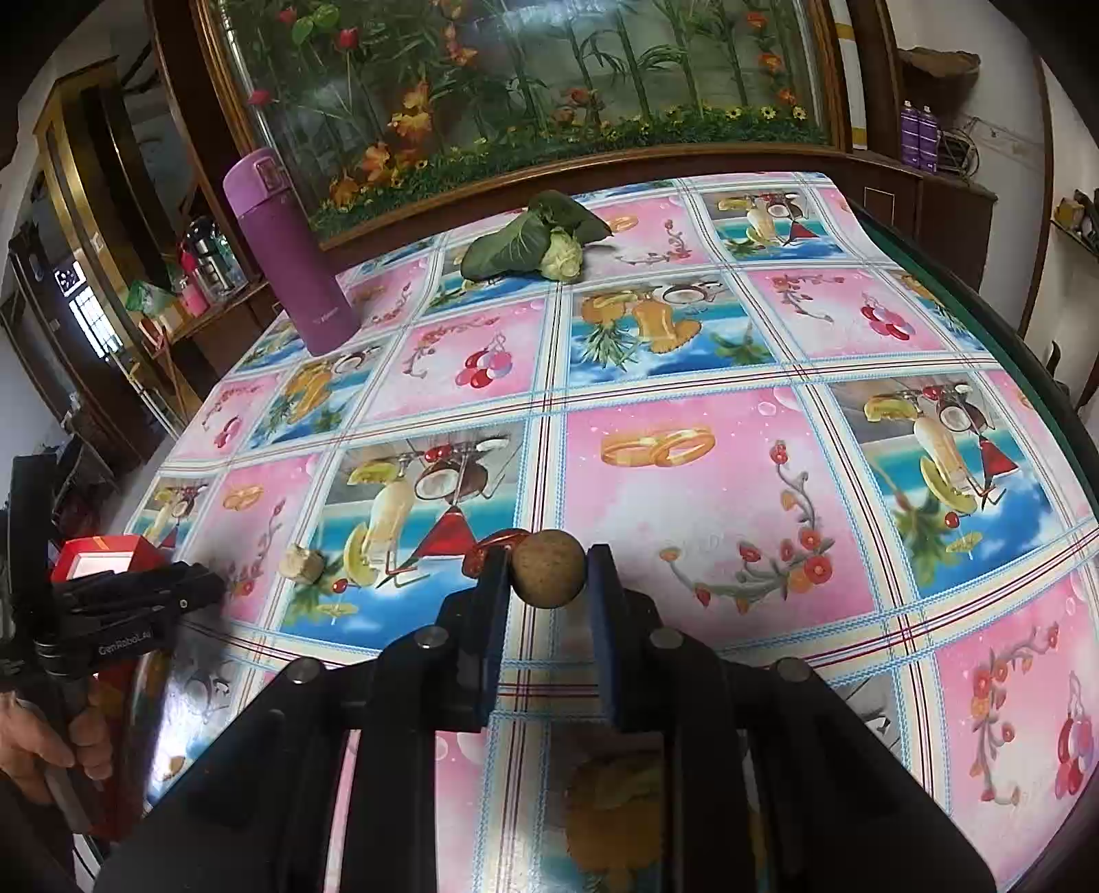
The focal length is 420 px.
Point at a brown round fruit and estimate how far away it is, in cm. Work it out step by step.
Position in the image: (547, 562)
Edge pixels: (548, 529), (548, 608)
Size in the image = 608 - 529 = 79 px
Physical size ≈ 2.3 cm
Distance from the camera = focal length × physical size / size in the image = 420 × 2.3 / 79 = 12.2 cm
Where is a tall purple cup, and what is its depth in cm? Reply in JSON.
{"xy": [261, 196], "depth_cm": 26.2}
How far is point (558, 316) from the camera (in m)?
0.306
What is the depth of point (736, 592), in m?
0.139
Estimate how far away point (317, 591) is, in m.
0.186
